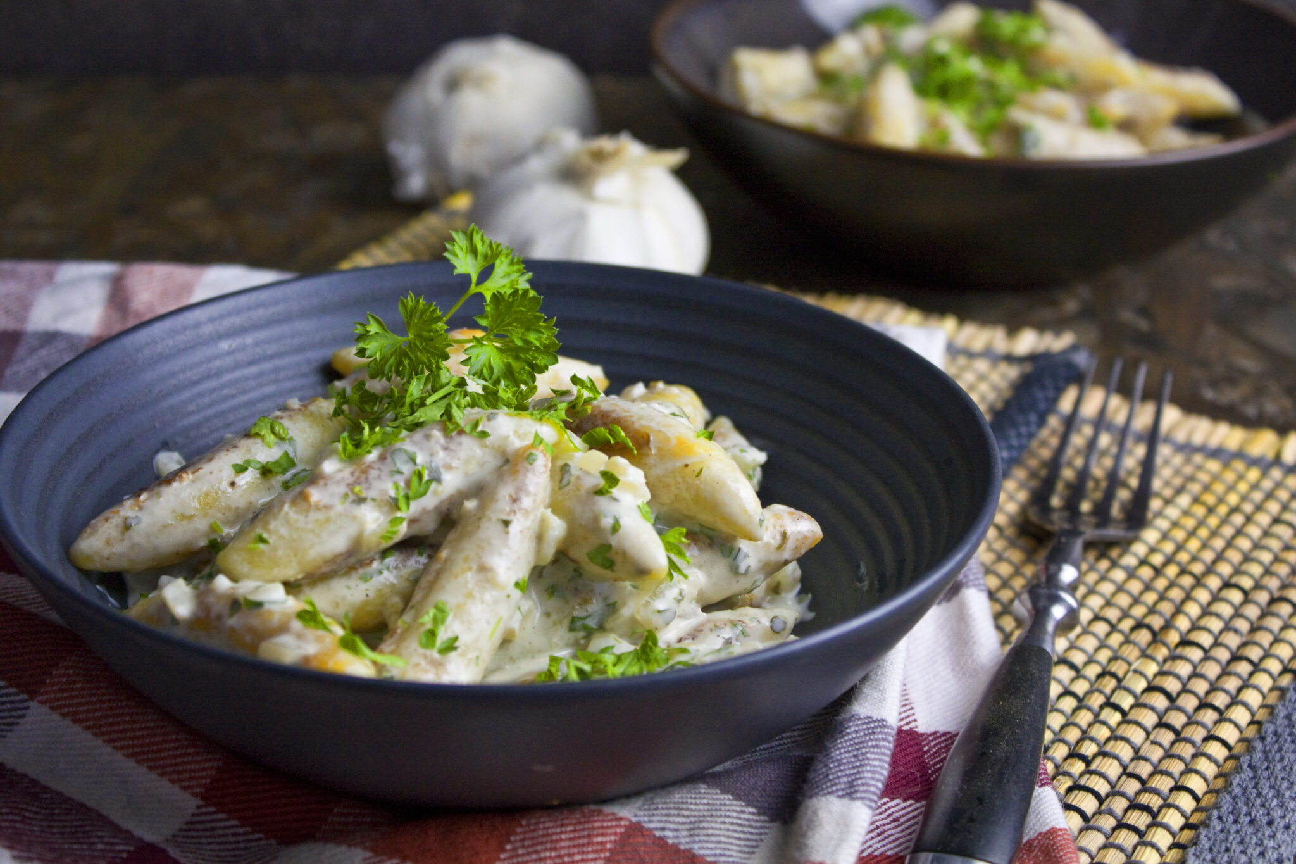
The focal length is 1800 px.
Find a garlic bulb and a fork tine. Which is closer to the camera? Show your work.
Garlic bulb: at (597, 205), depth ≈ 46.7 cm
Fork tine: at (1121, 451), depth ≈ 38.6 cm
Depths: 38.6 < 46.7
Closer: fork tine
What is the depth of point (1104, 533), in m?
0.372
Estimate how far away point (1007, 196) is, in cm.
45.6
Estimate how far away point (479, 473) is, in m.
0.297
